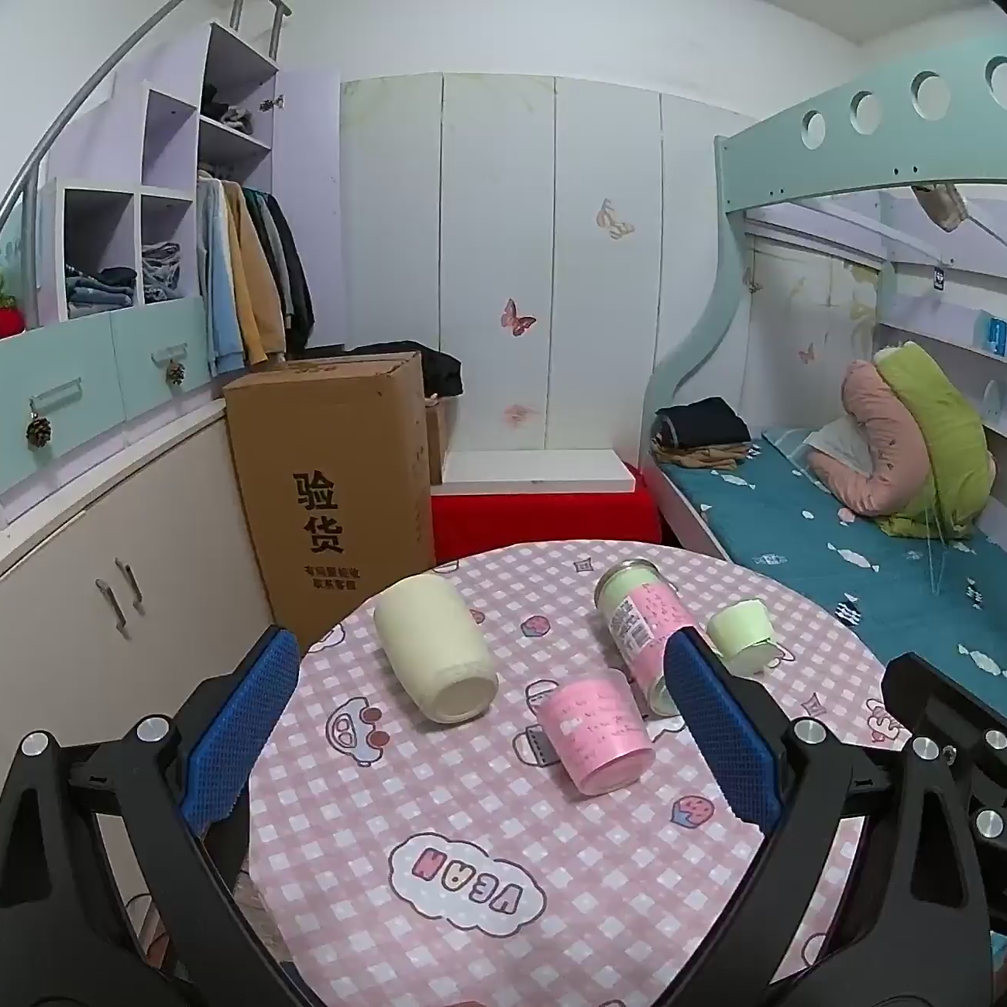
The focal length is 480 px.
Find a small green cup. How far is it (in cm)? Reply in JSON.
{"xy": [740, 634], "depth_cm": 33.9}
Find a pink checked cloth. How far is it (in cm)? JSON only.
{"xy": [481, 852], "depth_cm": 23.4}
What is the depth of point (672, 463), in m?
1.532
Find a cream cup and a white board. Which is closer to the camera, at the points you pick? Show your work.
Cream cup: at (434, 651), depth ~ 32.0 cm
White board: at (533, 470), depth ~ 159.5 cm
Compare the depths: 32.0 < 159.5
Closer to the camera: cream cup
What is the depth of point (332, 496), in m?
1.090
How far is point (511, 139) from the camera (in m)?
1.306
